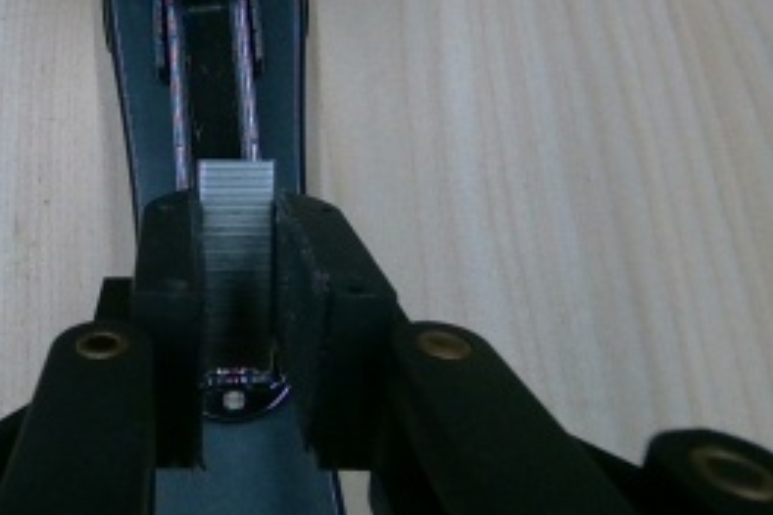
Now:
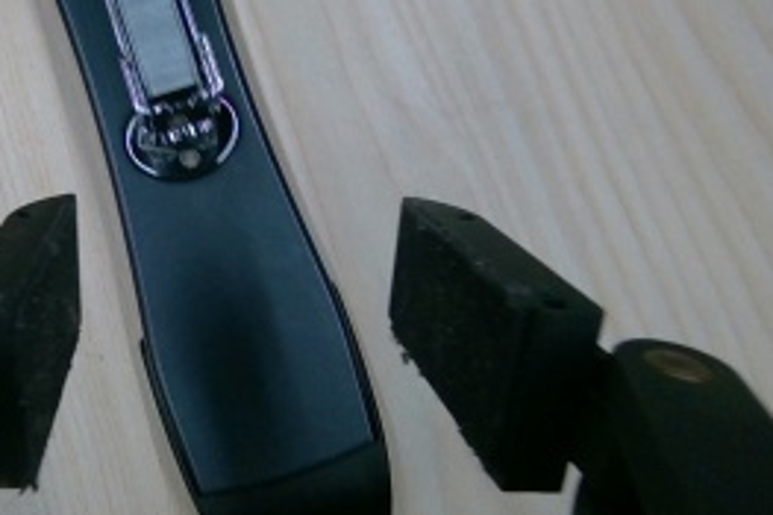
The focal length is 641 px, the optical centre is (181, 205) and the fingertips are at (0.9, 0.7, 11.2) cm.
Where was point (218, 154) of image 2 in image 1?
[267, 402]
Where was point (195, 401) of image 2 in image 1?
out of view
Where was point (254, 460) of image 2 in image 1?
out of view
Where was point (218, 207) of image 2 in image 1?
[255, 459]
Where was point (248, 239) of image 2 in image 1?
[281, 496]
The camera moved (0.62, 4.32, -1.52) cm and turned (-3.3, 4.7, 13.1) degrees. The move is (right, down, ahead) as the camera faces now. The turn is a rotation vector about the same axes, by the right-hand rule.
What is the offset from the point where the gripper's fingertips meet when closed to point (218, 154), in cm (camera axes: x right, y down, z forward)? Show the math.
Match in image 1: (267, 402)
Lens distortion: small
Corrected for the turn = (267, 402) rotated by (3.3, -4.7, -13.1) degrees = (251, 343)
Shift in y = 343 − 154 = 189 px
Pixels from centre = 343 − 205 = 138 px
Depth = (focal length × move down − pixels from centre × move ahead) / shift = (641 × 4.32 − 138 × (-1.52)) / 189 = (2769.12 − (-209.76)) / 189 = 2978.88 / 189 = 15.8 cm
Right of the camera = (x − centre x) × depth / focal length = (218 − 181) × 15.8 / 641 = 0.9 cm
Down from the camera = (y − centre y) × depth / focal length = (154 − 205) × 15.8 / 641 = -1.3 cm
Offset = (right, down, depth) − fingertips = (0.9, -1.3, 15.8) − (0.9, 0.7, 11.2) = (0.0, -2.0, 4.6) cm
Would the fingertips close on that exact spot? no
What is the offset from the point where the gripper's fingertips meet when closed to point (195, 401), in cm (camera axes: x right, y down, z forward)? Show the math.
Match in image 1: out of view, so can't triangulate
Depth by eye ≈ 15.0 cm
Right of the camera = (x − centre x) × depth / focal length = (195 − 181) × 15.0 / 641 = 0.3 cm
Down from the camera = (y − centre y) × depth / focal length = (401 − 205) × 15.0 / 641 = 4.6 cm
Offset = (right, down, depth) − fingertips = (0.3, 4.6, 15.0) − (0.9, 0.7, 11.2) = (-0.6, 3.9, 3.8) cm
Would the fingertips close on that exact spot? no
